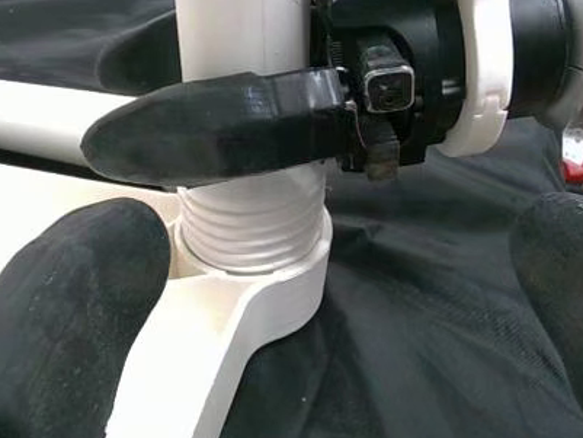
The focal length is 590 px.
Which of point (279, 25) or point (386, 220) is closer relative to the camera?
point (279, 25)

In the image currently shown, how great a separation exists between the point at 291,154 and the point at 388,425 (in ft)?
0.322

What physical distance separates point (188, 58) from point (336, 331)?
0.114 metres

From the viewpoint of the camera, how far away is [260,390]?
0.655ft

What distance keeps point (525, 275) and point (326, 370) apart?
0.120 meters

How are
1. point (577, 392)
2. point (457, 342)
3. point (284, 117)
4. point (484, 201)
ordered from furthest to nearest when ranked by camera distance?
1. point (484, 201)
2. point (457, 342)
3. point (284, 117)
4. point (577, 392)

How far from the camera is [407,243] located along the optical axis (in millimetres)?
255

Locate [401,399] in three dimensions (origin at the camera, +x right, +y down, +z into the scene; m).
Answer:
(0.037, 0.060, 0.199)

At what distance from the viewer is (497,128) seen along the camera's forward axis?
16.0cm

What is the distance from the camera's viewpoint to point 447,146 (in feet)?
0.563

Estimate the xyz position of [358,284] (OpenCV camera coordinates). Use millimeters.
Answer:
(27, 26, 238)

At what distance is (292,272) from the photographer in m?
0.200

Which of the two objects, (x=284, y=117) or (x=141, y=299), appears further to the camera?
(x=284, y=117)

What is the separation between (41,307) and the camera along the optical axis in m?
0.065

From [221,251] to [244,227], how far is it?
1.4 cm

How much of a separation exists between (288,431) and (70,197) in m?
0.124

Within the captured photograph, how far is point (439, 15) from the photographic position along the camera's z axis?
0.490 ft

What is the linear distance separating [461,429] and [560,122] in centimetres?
10.3

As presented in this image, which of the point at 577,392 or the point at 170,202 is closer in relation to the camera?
the point at 577,392

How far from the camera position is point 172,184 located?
15.9 centimetres

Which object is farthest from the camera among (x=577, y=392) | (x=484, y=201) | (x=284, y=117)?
(x=484, y=201)

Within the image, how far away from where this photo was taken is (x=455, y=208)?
272 millimetres

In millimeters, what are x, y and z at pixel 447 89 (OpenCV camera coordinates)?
(41, -35, 154)
